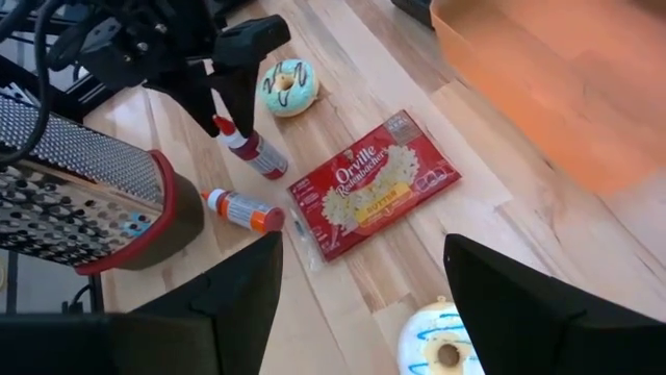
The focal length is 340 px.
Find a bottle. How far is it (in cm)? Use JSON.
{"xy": [251, 149], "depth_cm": 36.4}
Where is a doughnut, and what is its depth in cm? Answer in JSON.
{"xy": [289, 82], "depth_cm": 44.6}
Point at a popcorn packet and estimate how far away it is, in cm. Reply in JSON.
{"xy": [389, 172], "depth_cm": 35.8}
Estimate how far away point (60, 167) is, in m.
0.283
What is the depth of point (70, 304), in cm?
43.2
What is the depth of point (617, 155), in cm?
30.6
